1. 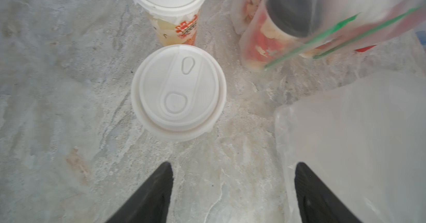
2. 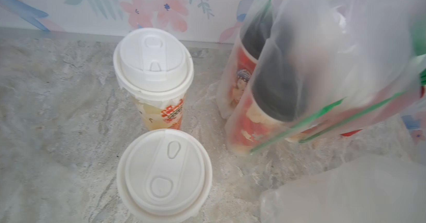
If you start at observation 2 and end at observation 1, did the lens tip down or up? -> down
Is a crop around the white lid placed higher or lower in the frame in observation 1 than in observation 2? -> higher
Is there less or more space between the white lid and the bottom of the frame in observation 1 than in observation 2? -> more
